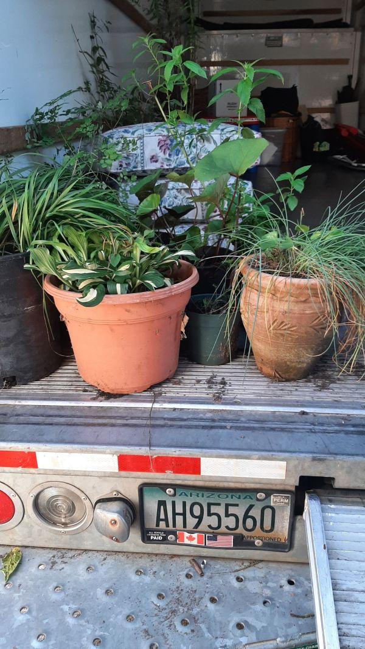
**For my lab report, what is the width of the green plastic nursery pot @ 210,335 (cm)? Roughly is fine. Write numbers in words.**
Fourteen centimetres.

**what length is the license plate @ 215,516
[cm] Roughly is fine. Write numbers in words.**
Thirty-one centimetres.

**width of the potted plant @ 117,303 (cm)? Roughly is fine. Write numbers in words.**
Thirty-nine centimetres.

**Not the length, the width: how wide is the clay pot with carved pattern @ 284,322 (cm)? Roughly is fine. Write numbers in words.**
Nineteen centimetres.

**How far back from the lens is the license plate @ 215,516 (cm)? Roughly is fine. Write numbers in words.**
One hundred thirty centimetres.

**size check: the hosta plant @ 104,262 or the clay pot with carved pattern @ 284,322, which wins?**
The hosta plant.

